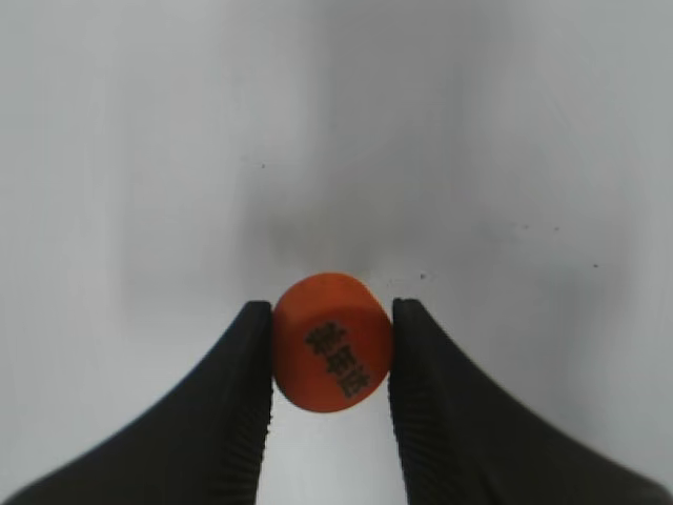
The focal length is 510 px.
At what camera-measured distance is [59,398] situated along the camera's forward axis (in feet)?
0.51

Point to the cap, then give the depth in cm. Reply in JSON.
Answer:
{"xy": [332, 343], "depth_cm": 10.7}

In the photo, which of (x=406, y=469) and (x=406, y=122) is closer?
(x=406, y=469)

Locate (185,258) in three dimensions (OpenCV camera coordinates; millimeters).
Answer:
(-44, 7, 147)

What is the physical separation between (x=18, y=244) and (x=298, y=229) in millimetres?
80

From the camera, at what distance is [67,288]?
5.90 inches

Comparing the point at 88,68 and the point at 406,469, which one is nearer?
the point at 406,469

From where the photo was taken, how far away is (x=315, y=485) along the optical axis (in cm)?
15.3

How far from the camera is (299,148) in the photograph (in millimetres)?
142

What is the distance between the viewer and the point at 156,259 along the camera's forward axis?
0.485 feet

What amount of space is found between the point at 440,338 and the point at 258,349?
0.03 meters

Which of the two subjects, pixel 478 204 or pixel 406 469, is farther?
pixel 478 204

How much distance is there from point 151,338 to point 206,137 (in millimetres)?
60

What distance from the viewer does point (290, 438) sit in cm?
15.2

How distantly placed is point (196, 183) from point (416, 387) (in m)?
0.09

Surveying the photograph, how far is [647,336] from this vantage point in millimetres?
143

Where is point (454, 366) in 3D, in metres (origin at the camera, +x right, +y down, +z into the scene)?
(0.020, 0.023, 0.088)

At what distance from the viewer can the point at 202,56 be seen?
0.461 feet
